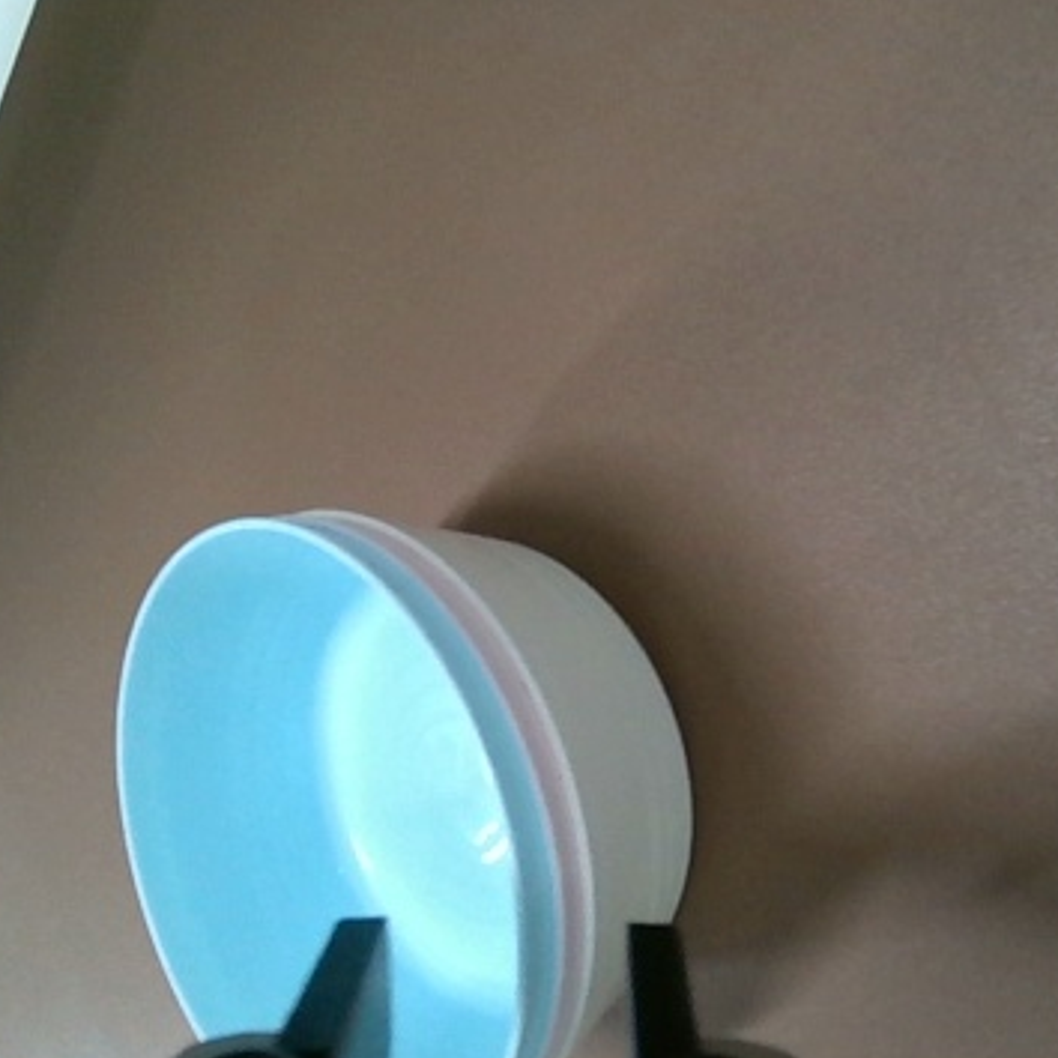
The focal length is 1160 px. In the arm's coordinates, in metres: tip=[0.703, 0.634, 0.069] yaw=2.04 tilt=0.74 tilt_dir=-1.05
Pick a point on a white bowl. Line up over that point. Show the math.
White bowl: pixel (596, 682)
Going straight down, the gripper lands at: (773, 849)
Error right in the image ≈ -0.020 m
Error up in the image ≈ 0.034 m
Image right, in the arm's axes = (cos(yaw), sin(yaw)) = (cos(2.04), sin(2.04)) = (-0.452, 0.892)
Image up, in the arm's axes = (-sin(yaw), cos(yaw)) = (-0.892, -0.452)
Move = error right × image right + error up × image up = -0.020 × (-0.452, 0.892) + 0.034 × (-0.892, -0.452) = (-0.021, -0.033) m
New position = tip + move = (0.703, 0.634) + (-0.021, -0.033) = (0.682, 0.601) m
Distance to move = √((-0.021)² + (-0.033)²) = 0.039 m
Lined up already (within 0.02 m)? 0.039 ≥ 0.02, so no
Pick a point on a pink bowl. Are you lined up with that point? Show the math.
Pink bowl: pixel (545, 763)
Going straight down, the gripper lands at: (773, 849)
Error right in the image ≈ -0.011 m
Error up in the image ≈ 0.026 m
Image right, in the arm's axes = (cos(yaw), sin(yaw)) = (cos(2.04), sin(2.04)) = (-0.452, 0.892)
Image up, in the arm's axes = (-sin(yaw), cos(yaw)) = (-0.892, -0.452)
Move = error right × image right + error up × image up = -0.011 × (-0.452, 0.892) + 0.026 × (-0.892, -0.452) = (-0.018, -0.022) m
New position = tip + move = (0.703, 0.634) + (-0.018, -0.022) = (0.685, 0.612) m
Distance to move = √((-0.018)² + (-0.022)²) = 0.028 m
Lined up (within 0.02 m)? 0.028 ≥ 0.02, so no
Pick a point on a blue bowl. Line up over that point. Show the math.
Blue bowl: pixel (315, 835)
Going straight down, the gripper lands at: (773, 849)
Error right in the image ≈ -0.106 m
Error up in the image ≈ -0.016 m
Image right, in the arm's axes = (cos(yaw), sin(yaw)) = (cos(2.04), sin(2.04)) = (-0.452, 0.892)
Image up, in the arm's axes = (-sin(yaw), cos(yaw)) = (-0.892, -0.452)
Move = error right × image right + error up × image up = -0.106 × (-0.452, 0.892) + (-0.016) × (-0.892, -0.452) = (0.062, -0.087) m
New position = tip + move = (0.703, 0.634) + (0.062, -0.087) = (0.765, 0.547) m
Distance to move = √(0.062² + (-0.087)²) = 0.107 m
Lined up already (within 0.02 m)? 0.107 ≥ 0.02, so no
